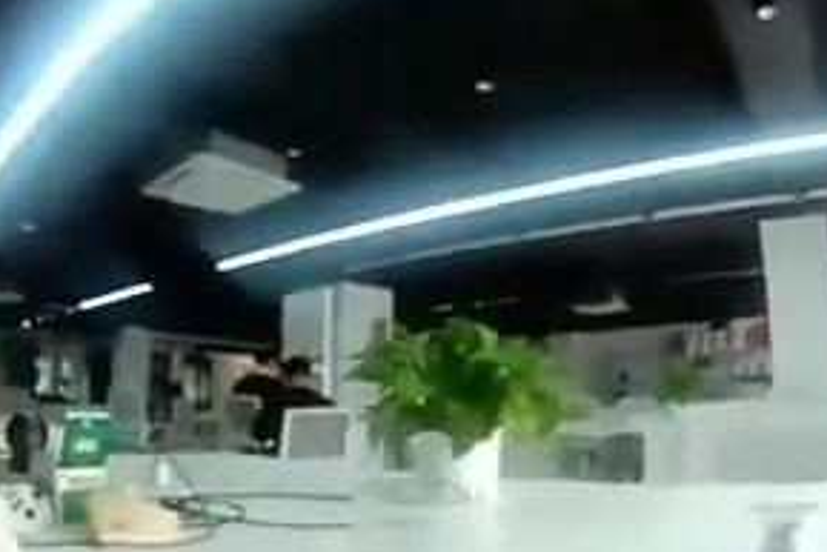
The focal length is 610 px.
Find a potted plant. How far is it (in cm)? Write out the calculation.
Position in the image: (467, 381)
Edges: (378, 341), (529, 434)
Apparent size = sqrt((529 - 378)^2 + (434 - 341)^2) = 177 px
Physical size ≈ 29.3 cm
Depth = focal length * physical size / apparent size = 610 * 29.3 / 177 = 101.0 cm
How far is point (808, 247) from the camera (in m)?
4.697
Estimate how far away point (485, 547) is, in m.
0.706
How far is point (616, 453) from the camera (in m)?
3.361
